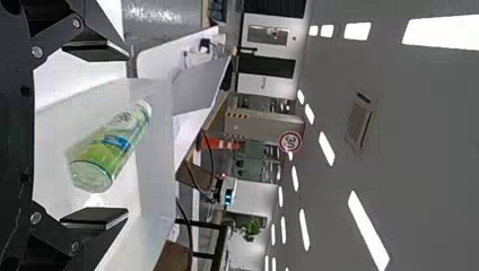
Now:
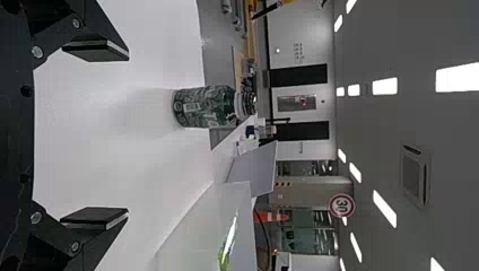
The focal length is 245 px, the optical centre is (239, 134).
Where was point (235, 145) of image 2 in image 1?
[183, 55]
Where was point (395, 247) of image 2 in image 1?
[327, 181]
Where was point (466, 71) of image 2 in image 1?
[434, 24]
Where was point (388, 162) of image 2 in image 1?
[340, 107]
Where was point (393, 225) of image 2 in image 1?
[330, 163]
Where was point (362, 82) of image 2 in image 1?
[336, 24]
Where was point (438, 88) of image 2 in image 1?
[405, 40]
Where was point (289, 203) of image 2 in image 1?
[243, 134]
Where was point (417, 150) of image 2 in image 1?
[367, 99]
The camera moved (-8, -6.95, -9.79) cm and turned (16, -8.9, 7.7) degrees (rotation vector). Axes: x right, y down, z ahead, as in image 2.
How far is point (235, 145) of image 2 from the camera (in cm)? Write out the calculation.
Same point in image 1: (183, 55)
Lens distortion: small
Corrected for the turn = (183, 55) rotated by (-16, 8.9, -7.7) degrees = (219, 132)
Parallax in x = 219 - 235 = -16 px
Pixels from centre = 219 - 239 = -20 px
Depth = (focal length · move right - pixels from centre · move ahead) / parallax = (245 · (-8) - (-20) · (-9.79)) / (-16) = (-1960 - 195.8) / (-16) = -2155.8 / (-16) = 134.7 cm
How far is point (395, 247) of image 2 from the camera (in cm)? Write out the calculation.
Same point in image 1: (327, 181)
Lens distortion: small
Corrected for the turn = (327, 181) rotated by (-16, 8.9, -7.7) degrees = (396, 247)
Parallax in x = 396 - 395 = 1 px, too small to triangulate
Estimated depth ≈ 448.7 cm
